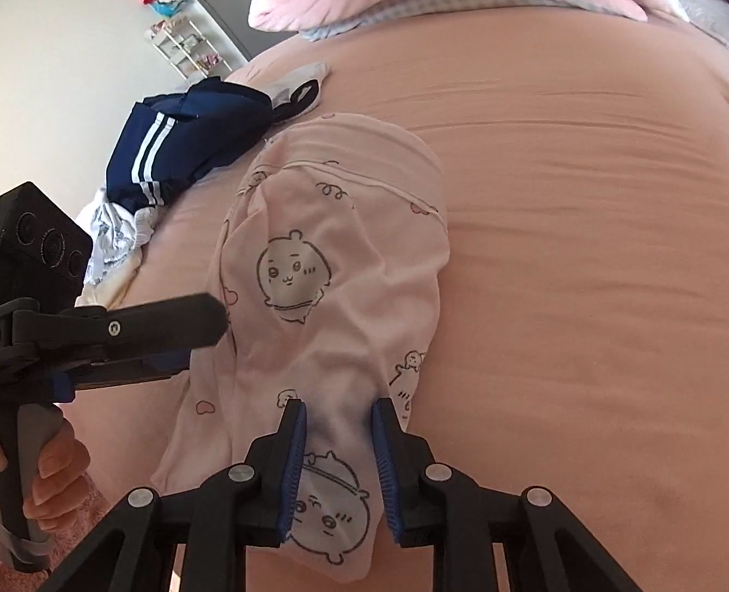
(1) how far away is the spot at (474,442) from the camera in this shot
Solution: about 125 millimeters
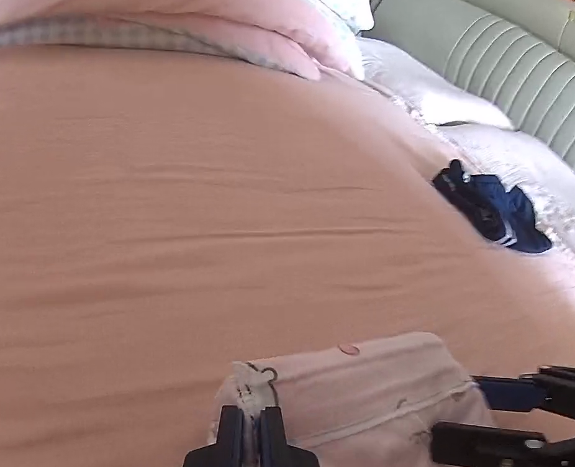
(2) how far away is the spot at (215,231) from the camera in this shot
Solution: about 258 millimeters
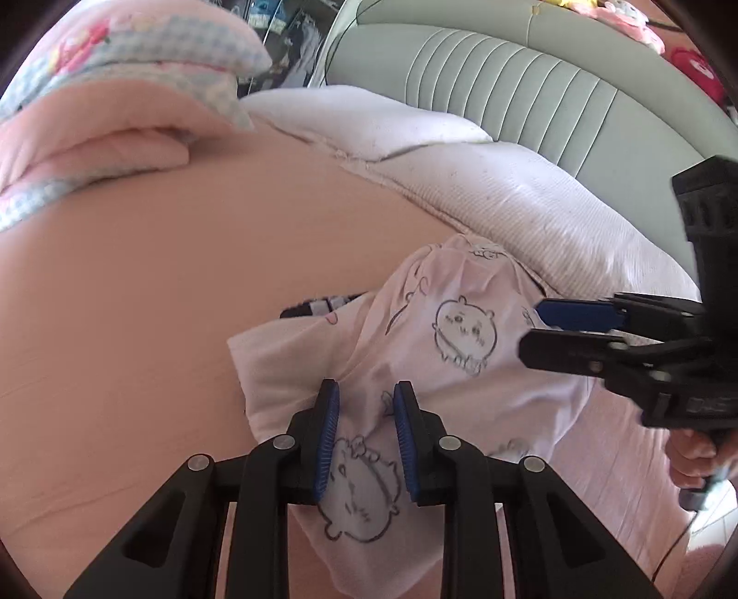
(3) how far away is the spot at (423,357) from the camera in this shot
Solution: about 124 millimeters
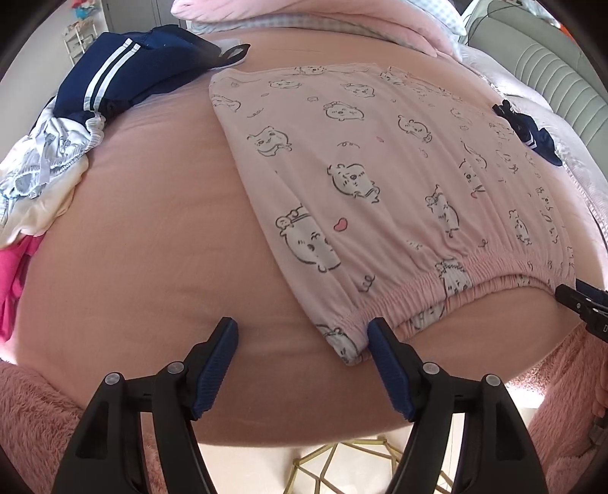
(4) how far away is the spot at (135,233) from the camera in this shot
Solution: about 136 millimeters
